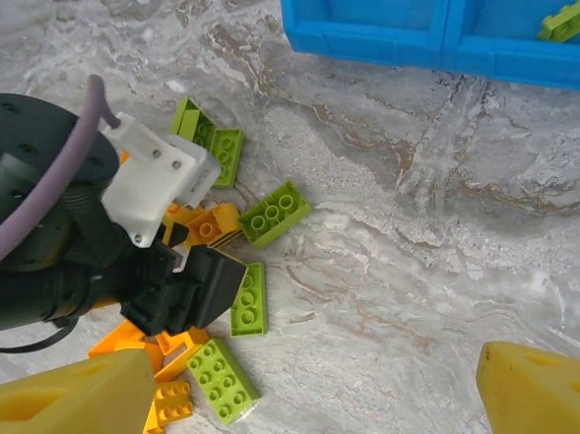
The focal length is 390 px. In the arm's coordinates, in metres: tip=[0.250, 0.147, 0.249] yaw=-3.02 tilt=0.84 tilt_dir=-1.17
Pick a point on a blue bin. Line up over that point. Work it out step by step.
Blue bin: pixel (368, 40)
Going straight down, the gripper lands at: (402, 360)
Offset right in the image ≈ 0.002 m
Offset up in the image ≈ 0.269 m
Image right, in the arm's axes = (cos(yaw), sin(yaw)) = (cos(-3.02), sin(-3.02)) = (-0.993, -0.121)
Image up, in the arm's axes = (-sin(yaw), cos(yaw)) = (0.121, -0.993)
Move = offset right × image right + offset up × image up = 0.002 × (-0.993, -0.121) + 0.269 × (0.121, -0.993) = (0.031, -0.267) m
New position = tip + move = (0.250, 0.147) + (0.031, -0.267) = (0.281, -0.120) m
Length of the move = √(0.031² + (-0.267)²) = 0.269 m
Already lined up (within 0.02 m)? 0.269 ≥ 0.02, so no
